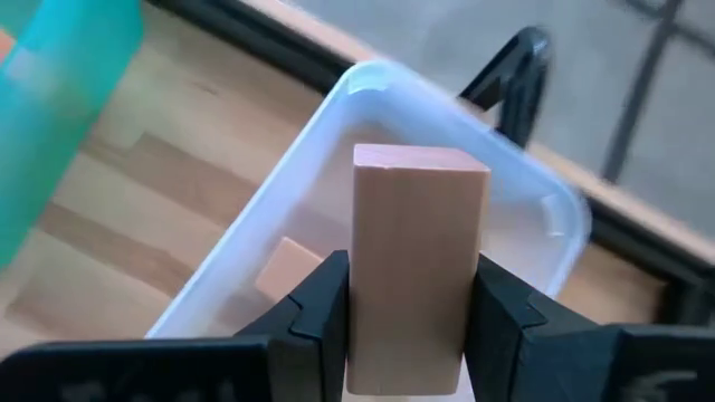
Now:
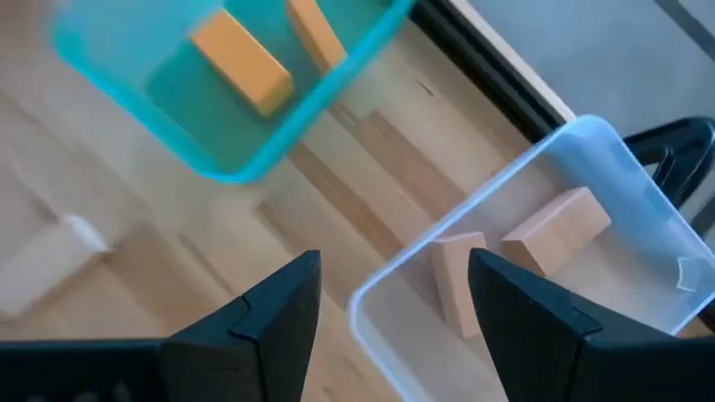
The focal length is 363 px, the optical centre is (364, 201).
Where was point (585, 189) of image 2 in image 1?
[417, 150]
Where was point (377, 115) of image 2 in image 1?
[148, 137]
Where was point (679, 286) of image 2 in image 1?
[551, 232]
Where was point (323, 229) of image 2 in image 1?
[113, 303]
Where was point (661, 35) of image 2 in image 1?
out of view
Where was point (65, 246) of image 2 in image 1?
out of view
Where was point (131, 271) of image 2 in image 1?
out of view
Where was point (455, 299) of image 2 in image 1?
hidden
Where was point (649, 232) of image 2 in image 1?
[502, 178]
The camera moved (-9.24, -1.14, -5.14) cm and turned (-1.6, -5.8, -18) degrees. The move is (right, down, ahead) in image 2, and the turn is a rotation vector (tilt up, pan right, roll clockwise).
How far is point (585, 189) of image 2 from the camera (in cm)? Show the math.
Match in image 1: (417, 150)
Lens distortion: small
Without the rotation = (417, 150) rotated by (1.6, 5.8, 18) degrees = (470, 164)
Shift in x = 470 − 585 = -115 px
Pixels from centre = 470 − 364 = 106 px
Depth = (focal length × move right − pixels from centre × move ahead) / shift = (363 × (-9.24) − 106 × (-5.14)) / (-115) = (-3354.12 − (-544.84)) / (-115) = -2809.28 / (-115) = 24.4 cm
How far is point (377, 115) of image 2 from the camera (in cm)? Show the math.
Match in image 1: (148, 137)
Lens distortion: small
Without the rotation = (148, 137) rotated by (1.6, 5.8, 18) degrees = (223, 74)
Shift in x = 223 − 377 = -154 px
Pixels from centre = 223 − 364 = -141 px
Depth = (focal length × move right − pixels from centre × move ahead) / shift = (363 × (-9.24) − (-141) × (-5.14)) / (-154) = (-3354.12 − 724.74) / (-154) = -4078.86 / (-154) = 26.5 cm
